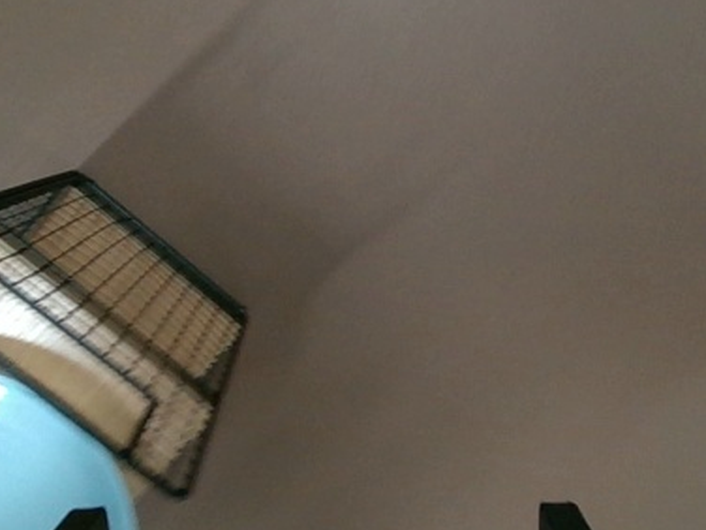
How far is the surface at (x=472, y=348) from where the picture was taken in inches?
Answer: 21.4
From the camera, how far is the surface at (x=77, y=421) in inches?
Answer: 12.0
the depth at the surface at (x=690, y=497) in inches?
Answer: 22.9
